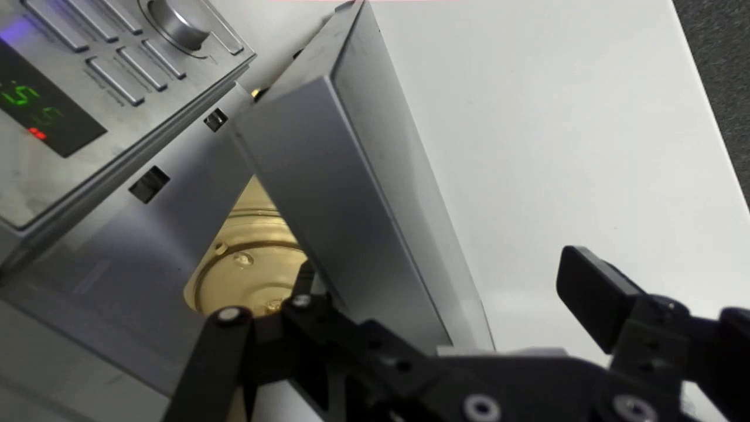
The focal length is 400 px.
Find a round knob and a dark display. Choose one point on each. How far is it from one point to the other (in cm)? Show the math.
Round knob: pixel (180, 18), depth ≈ 21.7 cm
Dark display: pixel (35, 103), depth ≈ 13.1 cm
Gap in the image plane ≈ 6.9 cm
Depth gap = 21.7 − 13.1 = 8.6 cm
Distance = √(gap in the image plane² + depth gap²) = √(6.9² + 8.6²) = 11.0 cm
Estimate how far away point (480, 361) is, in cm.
8.8
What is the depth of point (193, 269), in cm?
18.5
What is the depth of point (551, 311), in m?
0.470
